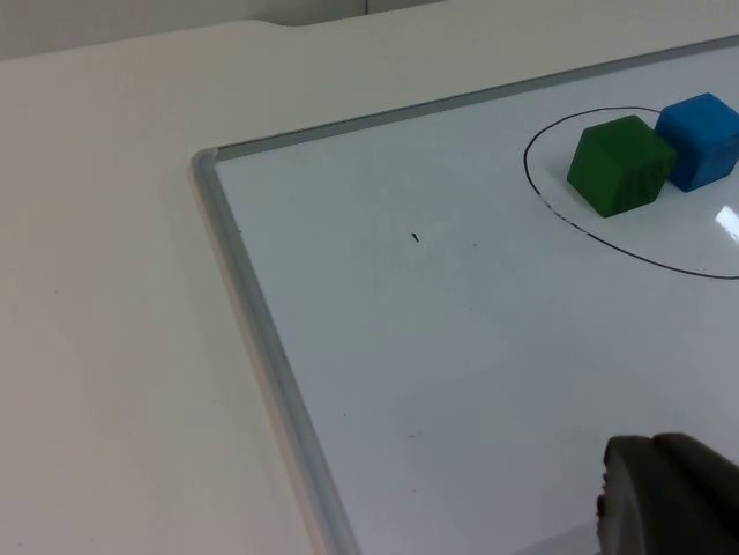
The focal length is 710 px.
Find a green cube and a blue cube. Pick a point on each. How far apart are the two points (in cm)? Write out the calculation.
Green cube: at (621, 164), depth ≈ 50.9 cm
Blue cube: at (699, 126), depth ≈ 53.5 cm
Gap across the image ≈ 7.4 cm
Depth gap = 53.5 - 50.9 = 2.6 cm
Straight-line distance = sqrt(gap across the image^2 + depth gap^2) = sqrt(7.4^2 + 2.6^2) = 7.8 cm
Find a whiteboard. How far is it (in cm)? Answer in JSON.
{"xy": [465, 328], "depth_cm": 47.2}
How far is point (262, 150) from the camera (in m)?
0.585
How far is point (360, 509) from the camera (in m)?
0.389
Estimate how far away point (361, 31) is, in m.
0.709
